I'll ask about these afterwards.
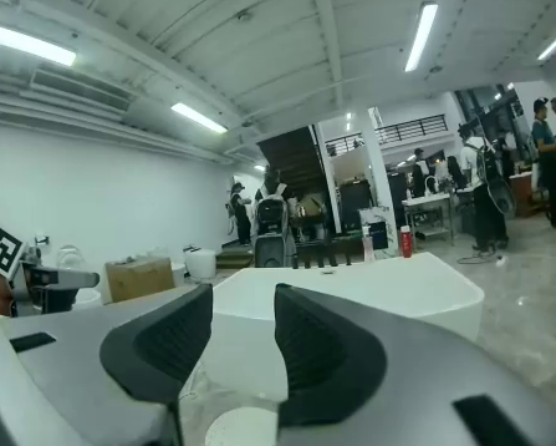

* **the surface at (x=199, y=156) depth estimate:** 12.0 feet
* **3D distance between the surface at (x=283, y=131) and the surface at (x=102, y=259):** 12.5 feet
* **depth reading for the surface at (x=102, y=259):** 6.3 feet
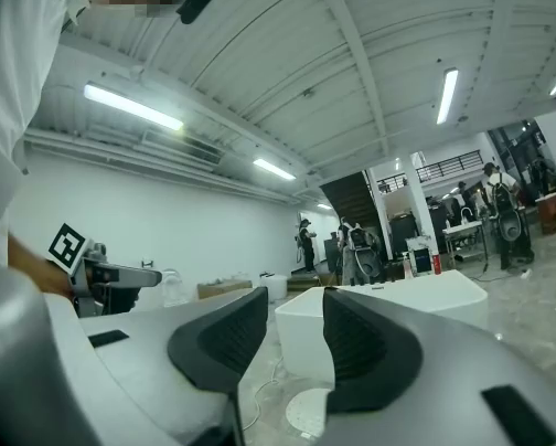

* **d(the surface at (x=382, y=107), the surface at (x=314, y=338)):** 9.9 feet
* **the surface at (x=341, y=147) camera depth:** 9.7 feet
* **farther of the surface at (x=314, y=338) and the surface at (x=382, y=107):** the surface at (x=382, y=107)
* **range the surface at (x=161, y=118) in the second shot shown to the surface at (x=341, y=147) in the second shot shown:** 9.9 feet
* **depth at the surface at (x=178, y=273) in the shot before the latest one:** 8.1 feet
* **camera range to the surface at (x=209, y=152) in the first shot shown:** 11.9 feet
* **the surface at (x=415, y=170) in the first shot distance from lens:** 10.8 feet
